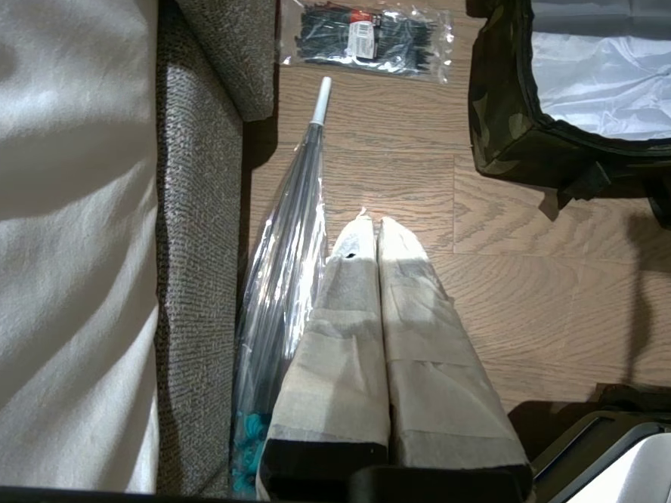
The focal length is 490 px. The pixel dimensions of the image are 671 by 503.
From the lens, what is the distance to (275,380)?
0.561 metres

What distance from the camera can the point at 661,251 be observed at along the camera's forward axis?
2.084 ft

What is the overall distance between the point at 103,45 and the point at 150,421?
0.202 m

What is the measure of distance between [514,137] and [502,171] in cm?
11.1

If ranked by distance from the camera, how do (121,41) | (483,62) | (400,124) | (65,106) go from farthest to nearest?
(400,124), (483,62), (121,41), (65,106)

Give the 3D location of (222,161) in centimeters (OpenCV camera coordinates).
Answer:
(-10.1, -8.0, 43.8)

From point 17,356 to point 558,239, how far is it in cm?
61.7

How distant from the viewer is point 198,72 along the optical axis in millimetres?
356

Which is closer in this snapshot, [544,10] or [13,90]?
[13,90]

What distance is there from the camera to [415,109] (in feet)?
2.174

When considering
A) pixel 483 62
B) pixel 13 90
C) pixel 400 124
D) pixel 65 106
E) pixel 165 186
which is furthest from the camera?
pixel 400 124

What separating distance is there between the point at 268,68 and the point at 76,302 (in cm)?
34.4

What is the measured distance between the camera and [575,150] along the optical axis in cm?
51.0

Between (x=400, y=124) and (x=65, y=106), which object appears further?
(x=400, y=124)

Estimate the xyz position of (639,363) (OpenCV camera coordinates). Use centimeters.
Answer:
(38.3, 14.2, 61.8)

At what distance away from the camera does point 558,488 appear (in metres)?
0.380

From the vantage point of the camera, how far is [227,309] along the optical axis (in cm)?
47.0

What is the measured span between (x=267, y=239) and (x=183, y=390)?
30.5 cm

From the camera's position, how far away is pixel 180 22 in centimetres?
32.6

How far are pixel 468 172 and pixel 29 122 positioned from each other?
556 mm

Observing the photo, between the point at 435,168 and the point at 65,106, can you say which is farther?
the point at 435,168

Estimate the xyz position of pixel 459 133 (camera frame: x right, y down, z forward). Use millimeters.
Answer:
(164, -157, 658)

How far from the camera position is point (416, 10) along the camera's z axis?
67.7cm
